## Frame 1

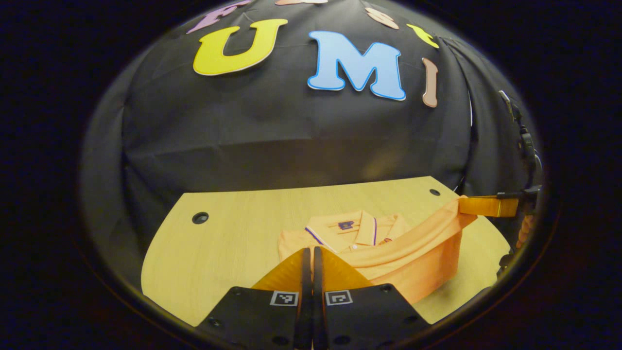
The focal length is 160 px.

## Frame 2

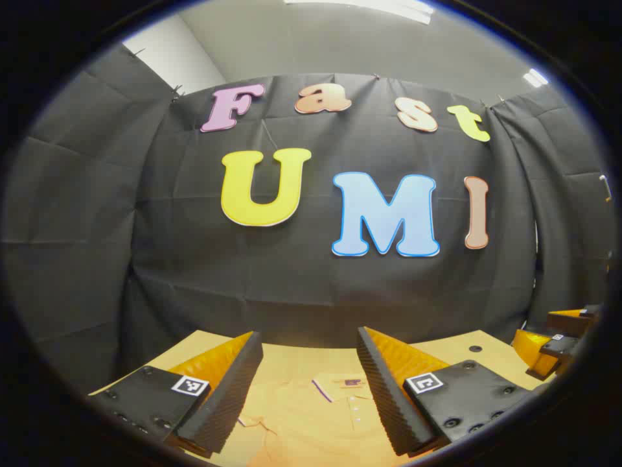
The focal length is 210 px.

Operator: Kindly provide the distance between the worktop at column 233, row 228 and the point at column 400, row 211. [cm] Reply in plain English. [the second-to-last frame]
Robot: The actual distance between the worktop at column 233, row 228 and the point at column 400, row 211 is close to 48.9 centimetres.
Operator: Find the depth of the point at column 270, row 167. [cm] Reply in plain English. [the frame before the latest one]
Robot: The point at column 270, row 167 appears at a camera distance of 50.3 centimetres.
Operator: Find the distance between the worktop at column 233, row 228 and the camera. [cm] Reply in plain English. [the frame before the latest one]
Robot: The camera is separated from the worktop at column 233, row 228 by 34.7 centimetres.
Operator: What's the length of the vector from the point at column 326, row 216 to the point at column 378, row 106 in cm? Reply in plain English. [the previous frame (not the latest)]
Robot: The real-world distance between the point at column 326, row 216 and the point at column 378, row 106 is approximately 46.3 centimetres.
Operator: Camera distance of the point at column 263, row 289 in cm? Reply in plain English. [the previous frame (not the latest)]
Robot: The camera depth at the point at column 263, row 289 is 6.5 centimetres.
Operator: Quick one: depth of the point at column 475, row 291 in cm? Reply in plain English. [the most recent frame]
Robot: The distance between the lens and the point at column 475, row 291 is 64.2 centimetres.
